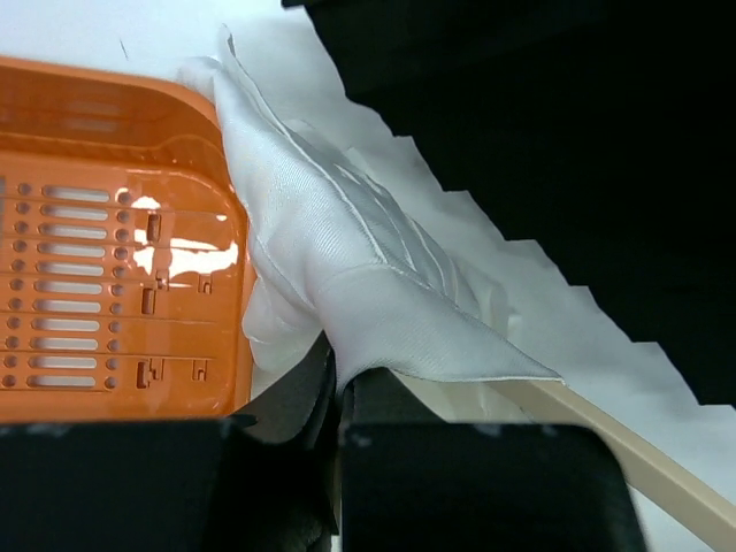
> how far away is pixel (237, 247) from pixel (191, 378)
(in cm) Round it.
roughly 13 centimetres
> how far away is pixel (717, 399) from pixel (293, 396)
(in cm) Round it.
roughly 48 centimetres
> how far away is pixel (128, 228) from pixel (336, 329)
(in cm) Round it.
roughly 35 centimetres
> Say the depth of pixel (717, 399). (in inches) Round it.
roughly 16 inches
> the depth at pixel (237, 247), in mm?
roughly 417 millimetres
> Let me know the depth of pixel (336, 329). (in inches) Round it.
roughly 5 inches
